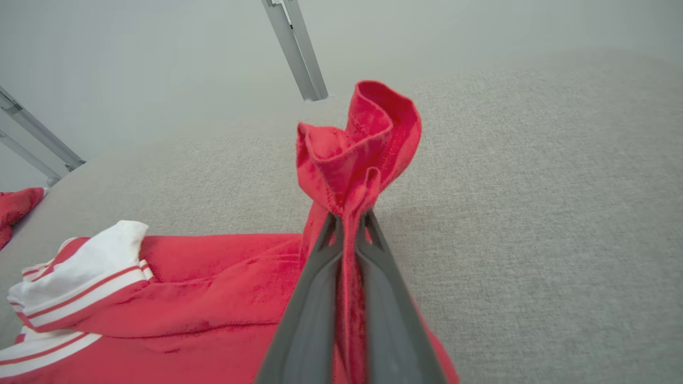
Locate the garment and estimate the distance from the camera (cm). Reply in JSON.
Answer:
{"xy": [213, 288], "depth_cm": 18.6}

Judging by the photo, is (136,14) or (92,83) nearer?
(136,14)

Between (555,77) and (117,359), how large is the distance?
47.9 centimetres

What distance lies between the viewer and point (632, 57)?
28.1 centimetres

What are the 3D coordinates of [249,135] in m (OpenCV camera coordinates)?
(-0.131, -0.080, 0.373)

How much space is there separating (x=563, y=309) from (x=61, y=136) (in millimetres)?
1435

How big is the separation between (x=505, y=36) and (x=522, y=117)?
0.44 meters

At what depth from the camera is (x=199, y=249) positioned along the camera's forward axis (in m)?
0.21

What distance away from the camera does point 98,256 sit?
8.20 inches

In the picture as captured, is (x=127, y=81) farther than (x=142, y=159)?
Yes

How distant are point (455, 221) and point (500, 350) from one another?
0.270ft

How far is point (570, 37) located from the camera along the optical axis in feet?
1.76

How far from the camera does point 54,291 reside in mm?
200

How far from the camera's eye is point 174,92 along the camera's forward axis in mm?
756

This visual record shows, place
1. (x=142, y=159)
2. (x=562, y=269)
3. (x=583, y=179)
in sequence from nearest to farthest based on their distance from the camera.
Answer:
1. (x=562, y=269)
2. (x=583, y=179)
3. (x=142, y=159)

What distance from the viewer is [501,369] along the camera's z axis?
0.13 m

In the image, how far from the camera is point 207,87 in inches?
28.86

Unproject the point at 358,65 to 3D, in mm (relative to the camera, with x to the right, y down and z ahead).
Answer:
(42, -306, 636)
